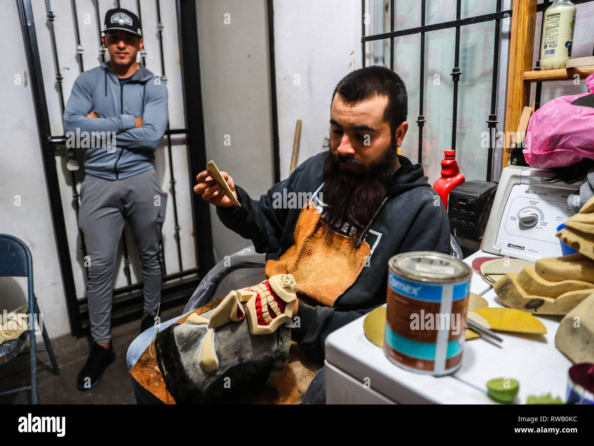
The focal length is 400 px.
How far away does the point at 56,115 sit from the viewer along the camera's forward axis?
2.24m

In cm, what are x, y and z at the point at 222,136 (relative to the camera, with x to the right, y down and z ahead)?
(-49, -57, 266)

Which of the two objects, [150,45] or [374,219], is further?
[150,45]

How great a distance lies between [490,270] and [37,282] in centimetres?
238

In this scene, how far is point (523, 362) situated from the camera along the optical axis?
1.88 feet

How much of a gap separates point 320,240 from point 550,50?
887 millimetres

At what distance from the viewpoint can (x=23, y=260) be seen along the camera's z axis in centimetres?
191

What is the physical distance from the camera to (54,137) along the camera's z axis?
2.18 meters

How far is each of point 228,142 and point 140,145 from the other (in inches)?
22.8

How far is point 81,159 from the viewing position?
2.30m

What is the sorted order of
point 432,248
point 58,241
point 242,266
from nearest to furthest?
1. point 432,248
2. point 242,266
3. point 58,241

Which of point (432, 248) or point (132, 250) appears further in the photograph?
point (132, 250)

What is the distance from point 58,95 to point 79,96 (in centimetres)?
21

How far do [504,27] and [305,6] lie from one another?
1.02 meters

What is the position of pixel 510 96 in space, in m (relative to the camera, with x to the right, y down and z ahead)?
(0.68, -0.40, 1.28)

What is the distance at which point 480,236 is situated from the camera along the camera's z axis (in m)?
1.29

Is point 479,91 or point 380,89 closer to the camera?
point 380,89

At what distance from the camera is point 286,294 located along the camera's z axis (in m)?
0.83

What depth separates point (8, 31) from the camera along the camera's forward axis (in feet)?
6.61

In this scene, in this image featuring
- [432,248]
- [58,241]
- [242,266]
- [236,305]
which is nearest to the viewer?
[236,305]

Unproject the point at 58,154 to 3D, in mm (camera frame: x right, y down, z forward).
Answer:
(-1331, -382, 2254)

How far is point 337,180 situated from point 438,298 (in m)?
0.79

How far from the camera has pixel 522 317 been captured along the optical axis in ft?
2.17
